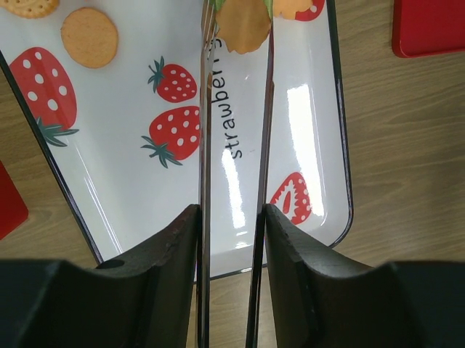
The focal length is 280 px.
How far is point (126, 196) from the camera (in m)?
0.278
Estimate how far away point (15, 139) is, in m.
0.254
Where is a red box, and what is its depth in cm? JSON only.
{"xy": [13, 209], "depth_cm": 26.0}
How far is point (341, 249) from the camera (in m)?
0.327
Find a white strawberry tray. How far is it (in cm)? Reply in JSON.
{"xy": [92, 117], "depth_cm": 25.0}
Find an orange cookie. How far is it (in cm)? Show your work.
Position in the image: (89, 32)
Opposite edges: (68, 53), (111, 22)
Apparent span = √((111 − 68)² + (53 − 22)²) = 53 px
Actual span ≈ 4.3 cm
Distance = focal length × actual span ÷ apparent span = 280 × 4.3 ÷ 53 = 22.7 cm
